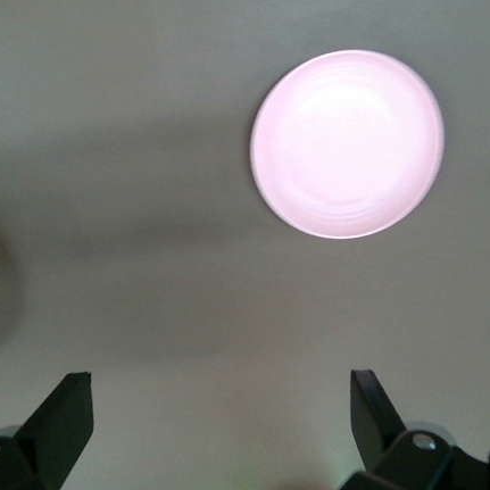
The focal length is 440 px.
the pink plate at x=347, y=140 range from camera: 47.2 cm
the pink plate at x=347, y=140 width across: 20.1 cm
